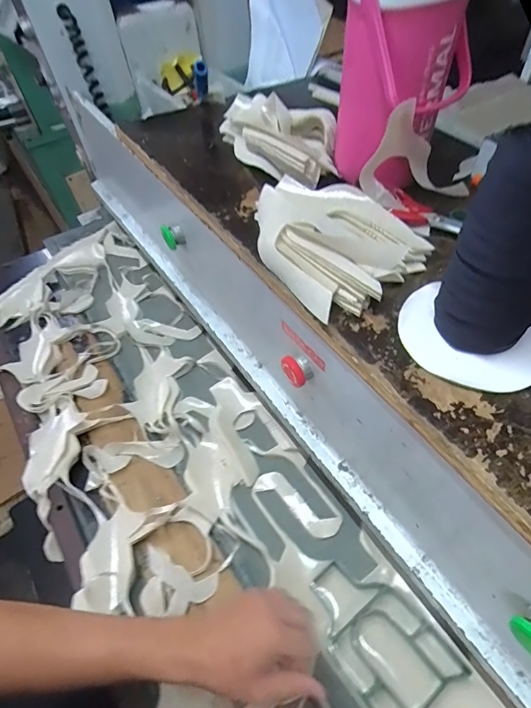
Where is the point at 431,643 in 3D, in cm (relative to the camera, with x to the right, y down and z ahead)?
(19.5, 34.3, 45.7)

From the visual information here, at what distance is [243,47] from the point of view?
3.586 feet

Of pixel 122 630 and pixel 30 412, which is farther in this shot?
pixel 30 412

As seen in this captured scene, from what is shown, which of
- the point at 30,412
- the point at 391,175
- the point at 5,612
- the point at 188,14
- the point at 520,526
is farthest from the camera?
the point at 188,14

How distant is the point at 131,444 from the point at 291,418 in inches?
10.75

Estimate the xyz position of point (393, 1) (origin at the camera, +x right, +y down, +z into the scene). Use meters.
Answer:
(0.123, -0.335, 0.413)

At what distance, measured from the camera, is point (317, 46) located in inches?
34.18

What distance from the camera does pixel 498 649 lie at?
38.8cm

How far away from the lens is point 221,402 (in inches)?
27.30

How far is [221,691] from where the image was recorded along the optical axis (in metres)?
0.354

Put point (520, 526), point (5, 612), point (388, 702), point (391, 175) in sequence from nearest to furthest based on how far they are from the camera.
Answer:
point (520, 526)
point (5, 612)
point (388, 702)
point (391, 175)

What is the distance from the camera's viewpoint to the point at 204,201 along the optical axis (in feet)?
1.815

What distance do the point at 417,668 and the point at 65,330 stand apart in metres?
0.797

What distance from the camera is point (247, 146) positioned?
1.958ft

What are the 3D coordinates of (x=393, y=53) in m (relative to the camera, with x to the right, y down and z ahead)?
(0.131, -0.301, 0.434)

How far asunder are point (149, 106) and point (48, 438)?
0.751m

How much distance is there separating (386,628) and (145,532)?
332 mm

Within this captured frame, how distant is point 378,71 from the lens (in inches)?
17.74

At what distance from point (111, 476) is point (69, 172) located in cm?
162.3

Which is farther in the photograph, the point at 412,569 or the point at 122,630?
the point at 412,569

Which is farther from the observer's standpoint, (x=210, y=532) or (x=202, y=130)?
(x=202, y=130)

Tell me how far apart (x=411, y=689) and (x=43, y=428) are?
0.629 metres

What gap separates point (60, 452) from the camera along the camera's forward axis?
0.648 m
